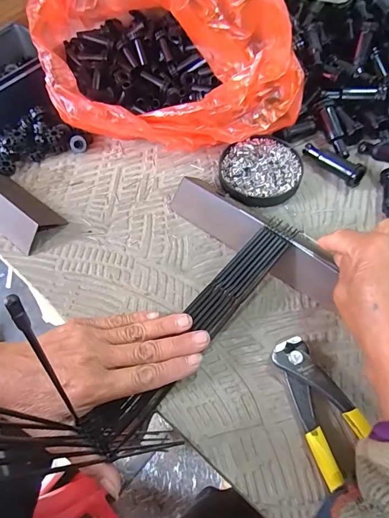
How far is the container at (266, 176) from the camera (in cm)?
38.8
